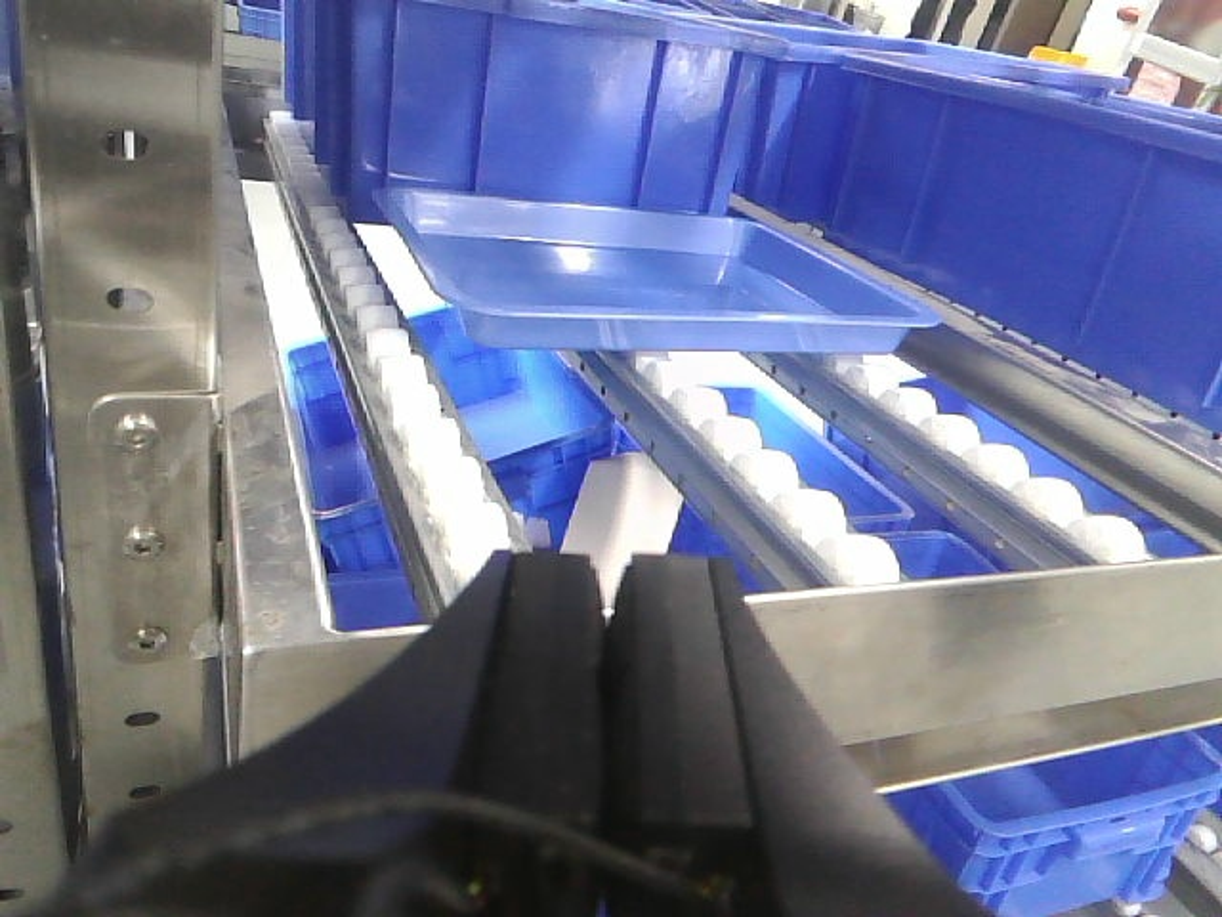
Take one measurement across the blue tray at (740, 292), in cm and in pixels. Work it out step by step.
Real size ≈ 30.0 cm
Edge pixels: (418, 264), (930, 310)
Size in pixels = sqrt((930 - 418)^2 + (310 - 264)^2) = 514 px
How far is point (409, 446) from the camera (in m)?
0.40
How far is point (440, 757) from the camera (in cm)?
7.2
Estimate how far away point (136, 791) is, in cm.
40.3
